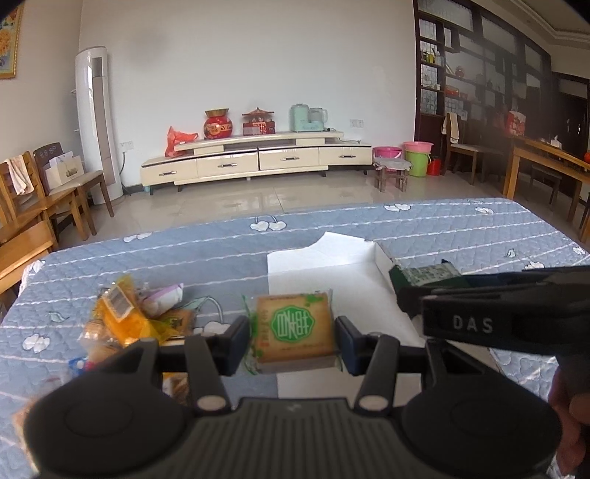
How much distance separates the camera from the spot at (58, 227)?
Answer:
1620 mm from the camera.
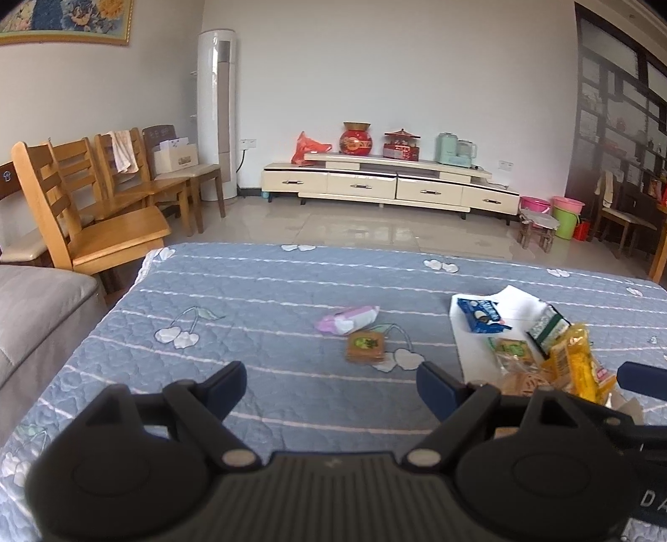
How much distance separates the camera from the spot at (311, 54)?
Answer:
2143 mm from the camera.
